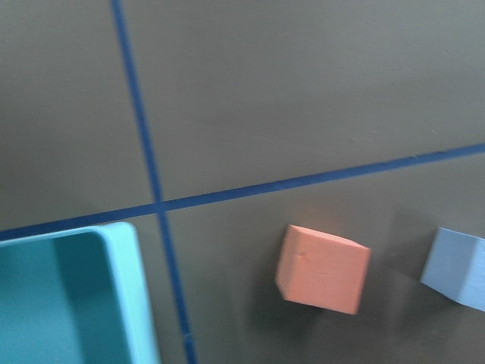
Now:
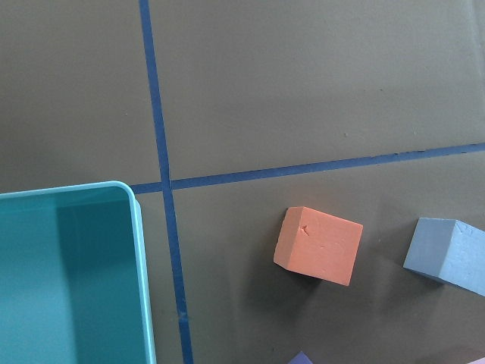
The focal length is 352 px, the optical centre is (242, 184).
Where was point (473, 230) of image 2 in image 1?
out of view
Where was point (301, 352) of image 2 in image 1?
out of view
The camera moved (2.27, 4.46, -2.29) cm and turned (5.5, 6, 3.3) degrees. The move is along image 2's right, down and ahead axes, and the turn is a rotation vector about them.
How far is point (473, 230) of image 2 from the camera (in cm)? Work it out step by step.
In image 1: out of view, so can't triangulate
Estimated depth: about 35.9 cm
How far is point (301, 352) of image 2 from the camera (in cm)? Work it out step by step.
In image 1: out of view, so can't triangulate
Estimated depth: about 38.1 cm
